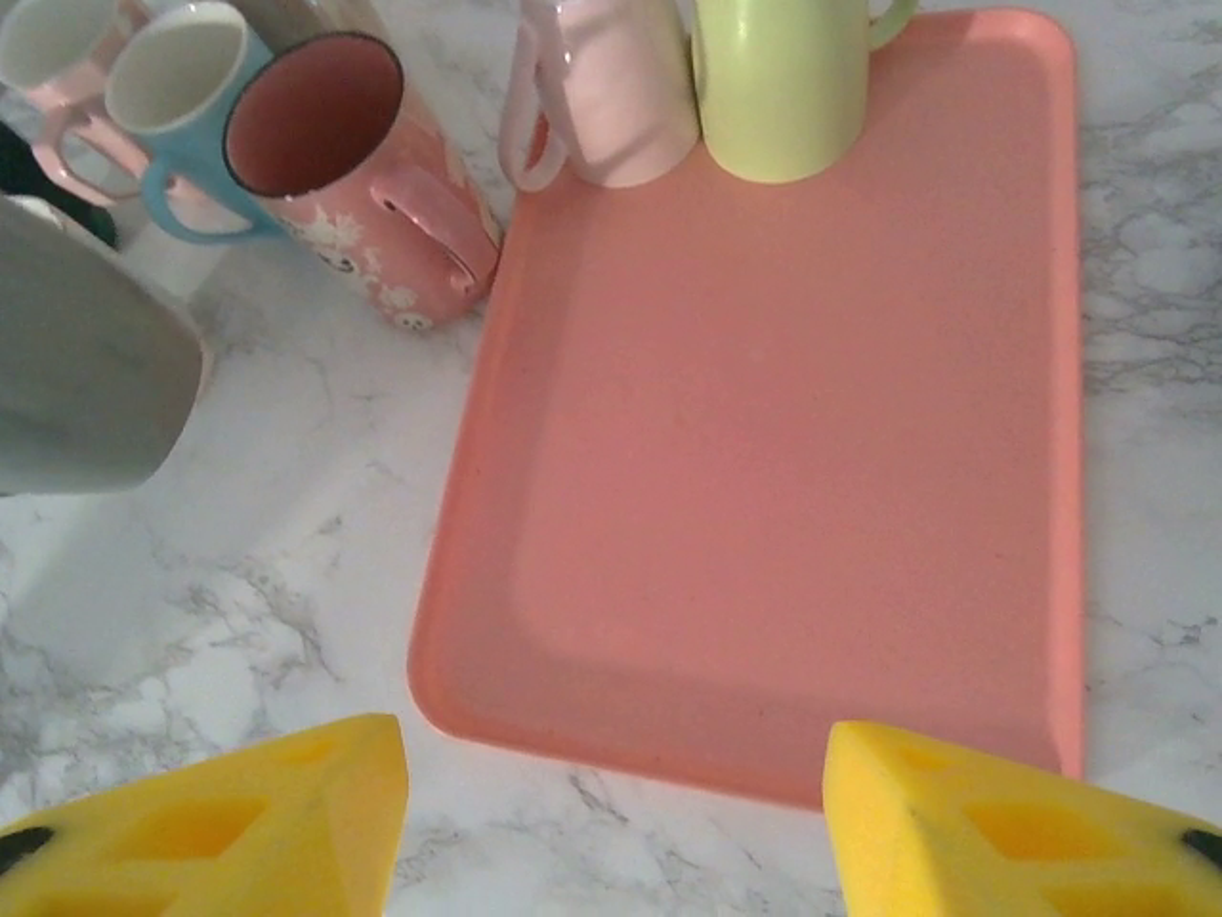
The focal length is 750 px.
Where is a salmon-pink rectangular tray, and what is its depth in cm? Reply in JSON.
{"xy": [802, 440], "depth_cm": 33.2}
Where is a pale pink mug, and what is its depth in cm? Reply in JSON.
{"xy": [608, 86], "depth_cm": 34.3}
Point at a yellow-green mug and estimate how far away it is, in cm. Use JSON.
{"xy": [779, 86], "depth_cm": 32.4}
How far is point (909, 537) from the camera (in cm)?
30.7
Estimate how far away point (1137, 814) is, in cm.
6.6
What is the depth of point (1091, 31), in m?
0.36
